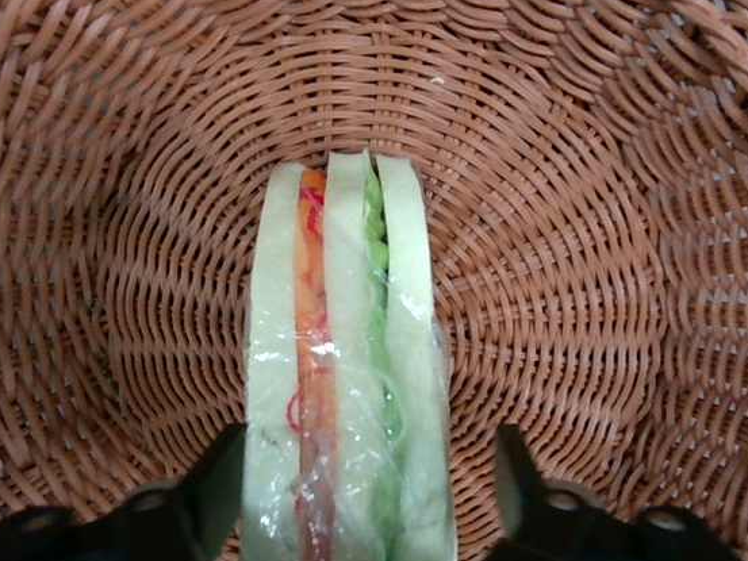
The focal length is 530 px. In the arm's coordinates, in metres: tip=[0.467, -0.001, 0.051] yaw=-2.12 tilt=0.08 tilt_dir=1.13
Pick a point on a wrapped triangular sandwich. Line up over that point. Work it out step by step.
Wrapped triangular sandwich: at (346, 389)
Going straight down, the gripper lands at: (375, 442)
Offset right in the image ≈ -0.003 m
Offset up in the image ≈ 0.030 m
Image right, in the arm's axes = (cos(yaw), sin(yaw)) = (cos(-2.12), sin(-2.12)) = (-0.522, -0.853)
Image up, in the arm's axes = (-sin(yaw), cos(yaw)) = (0.853, -0.522)
Move = offset right × image right + offset up × image up = -0.003 × (-0.522, -0.853) + 0.030 × (0.853, -0.522) = (0.027, -0.013) m
Target = tip + move = (0.467, -0.001) + (0.027, -0.013) = (0.494, -0.014) m
Length of the move = √(0.027² + (-0.013)²) = 0.030 m
Lined up before moving (within 0.02 m)? 0.030 ≥ 0.02, so no
